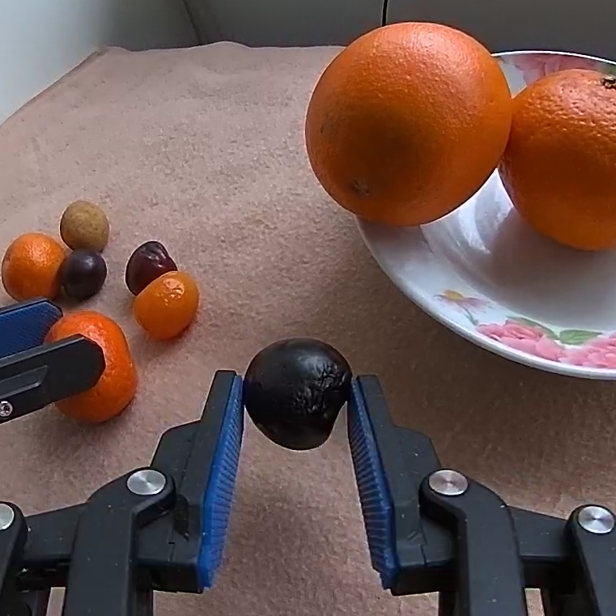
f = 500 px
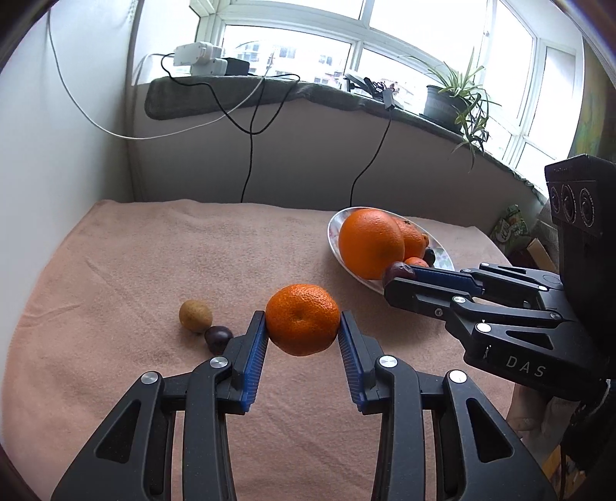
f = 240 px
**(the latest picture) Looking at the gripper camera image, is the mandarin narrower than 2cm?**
No

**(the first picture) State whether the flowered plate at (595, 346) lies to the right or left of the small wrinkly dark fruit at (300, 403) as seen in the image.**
Right

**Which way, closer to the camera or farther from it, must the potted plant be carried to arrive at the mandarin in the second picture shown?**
Closer

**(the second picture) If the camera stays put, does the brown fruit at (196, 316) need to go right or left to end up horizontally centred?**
Right

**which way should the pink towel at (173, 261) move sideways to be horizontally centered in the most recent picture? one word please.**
Right

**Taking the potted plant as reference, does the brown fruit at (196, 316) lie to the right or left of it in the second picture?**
Left

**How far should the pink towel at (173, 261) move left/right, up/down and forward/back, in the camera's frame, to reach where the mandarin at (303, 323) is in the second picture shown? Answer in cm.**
Right: 14.3cm, down: 2.3cm and back: 13.1cm

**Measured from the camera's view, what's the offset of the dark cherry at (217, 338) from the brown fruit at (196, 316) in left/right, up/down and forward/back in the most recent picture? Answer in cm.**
Right: 2.0cm, down: 1.5cm and back: 0.6cm

